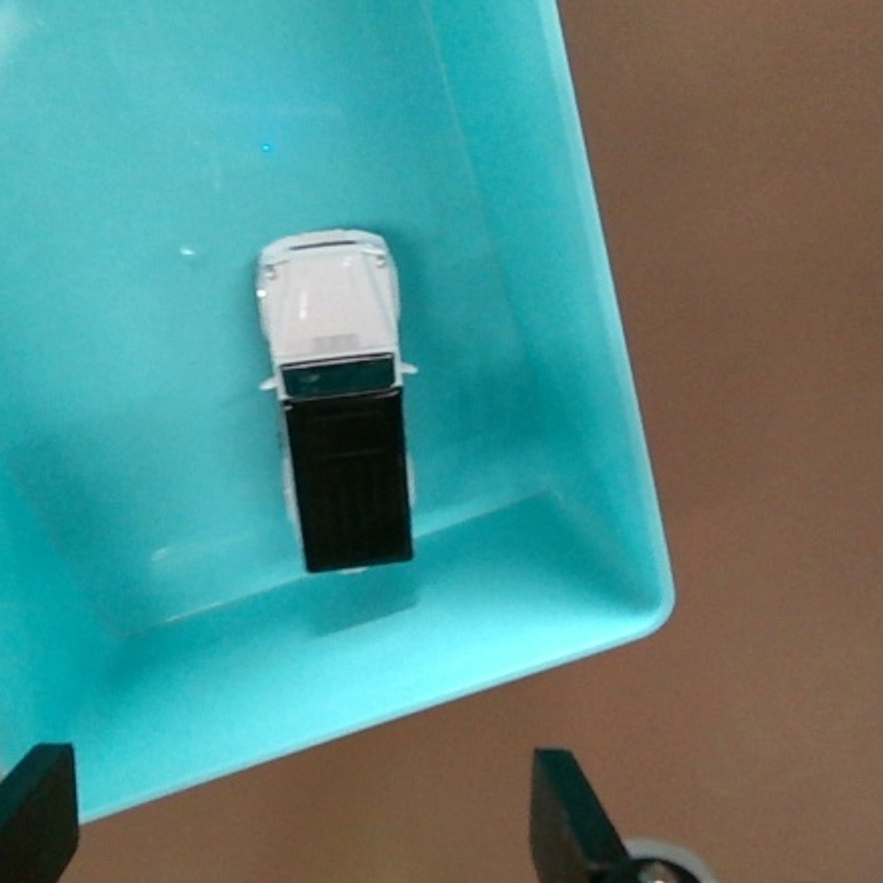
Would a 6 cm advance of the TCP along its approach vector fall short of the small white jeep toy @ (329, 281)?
yes
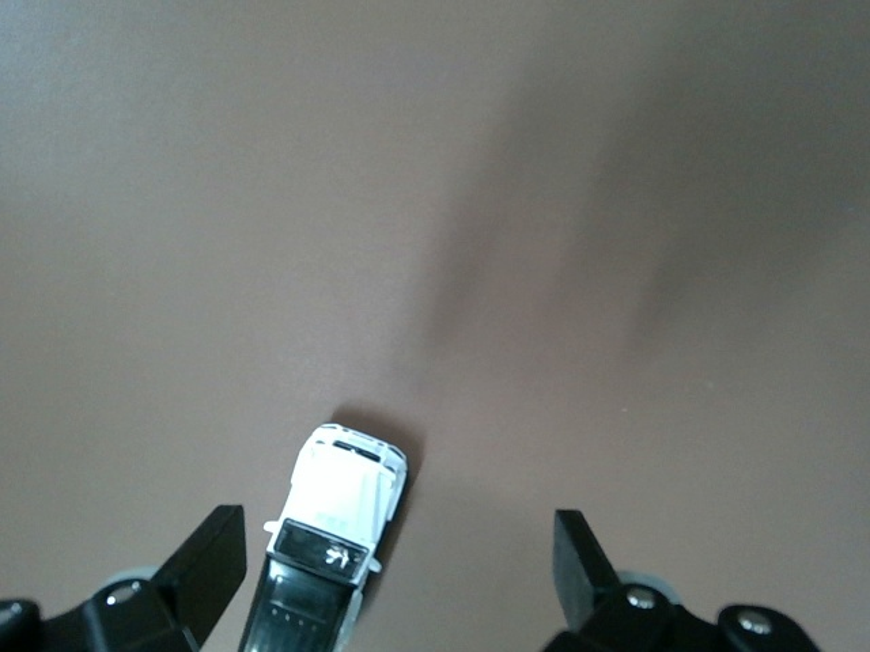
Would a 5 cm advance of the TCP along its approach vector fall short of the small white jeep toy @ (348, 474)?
yes
